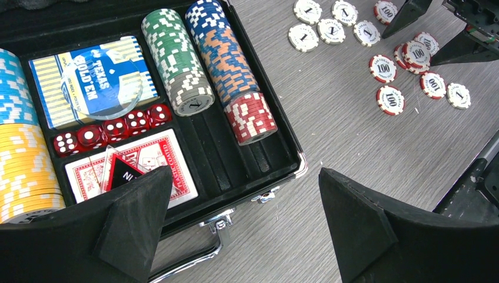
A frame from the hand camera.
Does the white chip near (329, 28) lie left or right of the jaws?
right

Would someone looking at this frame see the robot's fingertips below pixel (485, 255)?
no

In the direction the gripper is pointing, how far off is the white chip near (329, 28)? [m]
0.241 metres

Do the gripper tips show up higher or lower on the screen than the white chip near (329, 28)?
lower

